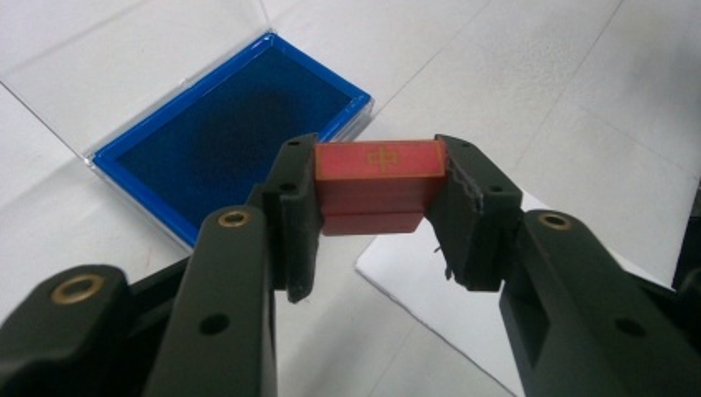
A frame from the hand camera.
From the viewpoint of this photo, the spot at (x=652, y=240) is 21.8 cm away.
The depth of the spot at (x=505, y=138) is 24.0 cm.
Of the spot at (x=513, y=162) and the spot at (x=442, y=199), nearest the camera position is the spot at (x=442, y=199).
